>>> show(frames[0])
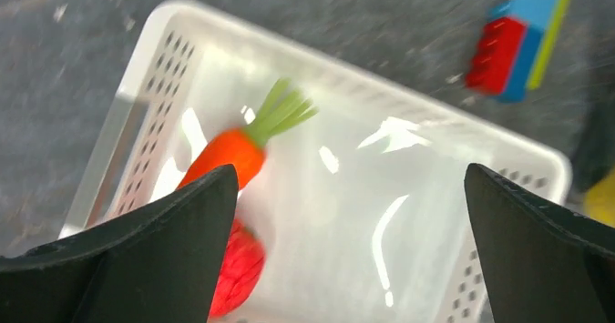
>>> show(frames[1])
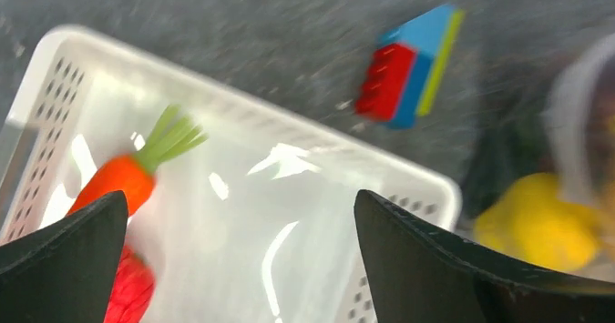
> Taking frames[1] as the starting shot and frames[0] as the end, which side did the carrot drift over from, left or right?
left
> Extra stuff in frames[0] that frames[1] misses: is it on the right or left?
left
